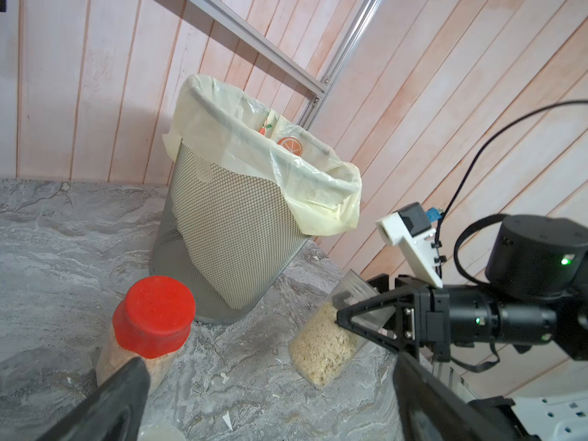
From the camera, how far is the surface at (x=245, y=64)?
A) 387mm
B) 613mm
B
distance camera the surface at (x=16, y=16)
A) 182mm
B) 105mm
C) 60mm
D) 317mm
D
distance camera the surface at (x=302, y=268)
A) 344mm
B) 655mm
B
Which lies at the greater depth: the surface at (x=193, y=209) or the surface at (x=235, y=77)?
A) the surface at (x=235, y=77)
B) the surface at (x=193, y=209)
A
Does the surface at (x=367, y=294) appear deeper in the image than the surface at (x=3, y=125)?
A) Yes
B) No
B
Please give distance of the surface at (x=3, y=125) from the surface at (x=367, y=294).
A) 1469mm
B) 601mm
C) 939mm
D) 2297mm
B
